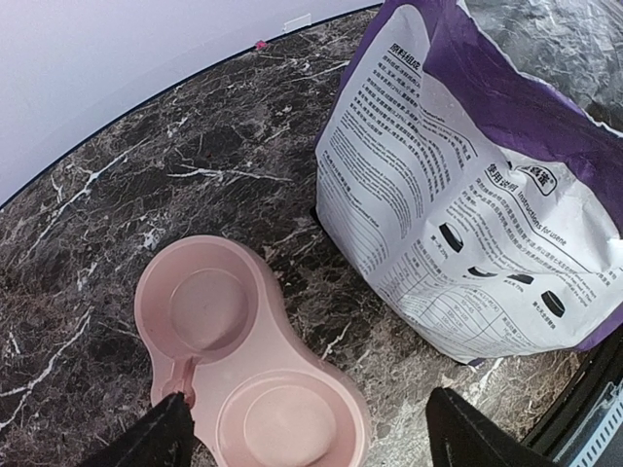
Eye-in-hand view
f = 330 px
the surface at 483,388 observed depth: 11.9 inches
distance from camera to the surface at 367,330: 13.3 inches
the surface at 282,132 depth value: 17.5 inches
